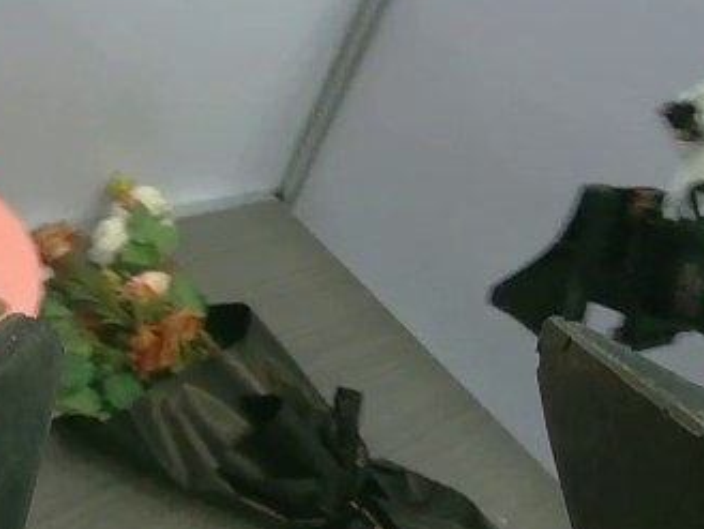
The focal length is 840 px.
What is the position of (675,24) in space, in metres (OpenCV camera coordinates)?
(0.325, -0.242, 0.845)

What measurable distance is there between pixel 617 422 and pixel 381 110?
1.019 m

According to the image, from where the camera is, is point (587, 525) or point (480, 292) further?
point (480, 292)

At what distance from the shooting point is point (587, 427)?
0.124 m

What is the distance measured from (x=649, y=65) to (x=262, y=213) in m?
0.534

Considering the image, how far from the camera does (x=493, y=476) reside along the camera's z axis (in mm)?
945

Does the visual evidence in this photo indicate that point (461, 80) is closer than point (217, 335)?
No

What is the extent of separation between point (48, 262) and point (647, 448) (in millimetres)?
712

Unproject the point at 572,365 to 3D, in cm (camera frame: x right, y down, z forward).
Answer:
(3.4, 1.5, 13.1)

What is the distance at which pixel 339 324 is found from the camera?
3.399ft

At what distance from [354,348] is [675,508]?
3.015 ft

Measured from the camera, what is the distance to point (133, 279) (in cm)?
84.2

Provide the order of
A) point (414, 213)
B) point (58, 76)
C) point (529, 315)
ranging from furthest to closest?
1. point (414, 213)
2. point (58, 76)
3. point (529, 315)

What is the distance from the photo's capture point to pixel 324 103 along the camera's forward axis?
115.2cm

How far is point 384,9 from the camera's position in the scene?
1074 mm

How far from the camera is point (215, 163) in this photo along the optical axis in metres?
1.105

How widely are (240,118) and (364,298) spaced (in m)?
0.284

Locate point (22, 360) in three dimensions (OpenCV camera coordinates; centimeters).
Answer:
(-5.0, 1.5, 12.7)

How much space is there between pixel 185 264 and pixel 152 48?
258 millimetres

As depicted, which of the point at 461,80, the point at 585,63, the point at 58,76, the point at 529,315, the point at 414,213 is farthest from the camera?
the point at 414,213

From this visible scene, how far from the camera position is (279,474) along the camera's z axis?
2.449 ft

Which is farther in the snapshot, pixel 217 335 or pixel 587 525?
pixel 217 335

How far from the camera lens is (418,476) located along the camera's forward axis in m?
0.838
